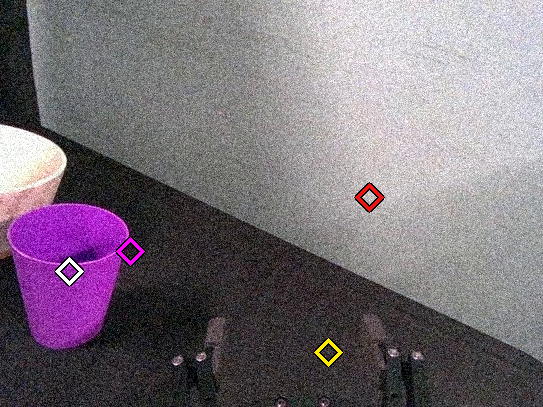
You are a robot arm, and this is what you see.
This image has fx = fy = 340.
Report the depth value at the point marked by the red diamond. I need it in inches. 26.7 inches
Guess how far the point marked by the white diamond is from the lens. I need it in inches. 7.2 inches
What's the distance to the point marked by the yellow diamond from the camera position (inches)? 12.0 inches
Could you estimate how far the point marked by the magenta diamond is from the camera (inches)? 13.3 inches
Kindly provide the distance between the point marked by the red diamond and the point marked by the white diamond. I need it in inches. 23.2 inches
